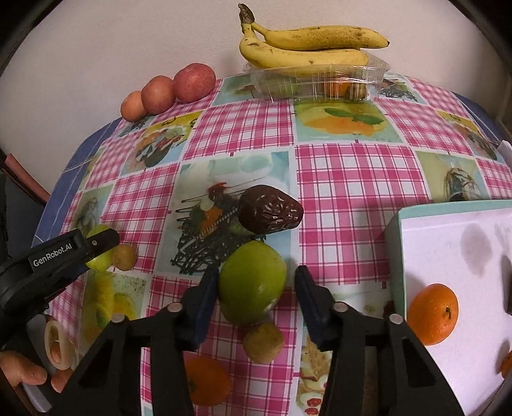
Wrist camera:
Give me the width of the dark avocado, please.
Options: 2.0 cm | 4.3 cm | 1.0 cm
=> 4.3 cm
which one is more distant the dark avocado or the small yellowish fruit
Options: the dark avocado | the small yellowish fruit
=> the dark avocado
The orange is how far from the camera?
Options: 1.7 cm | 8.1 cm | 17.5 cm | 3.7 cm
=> 8.1 cm
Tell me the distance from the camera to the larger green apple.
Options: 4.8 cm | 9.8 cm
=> 9.8 cm
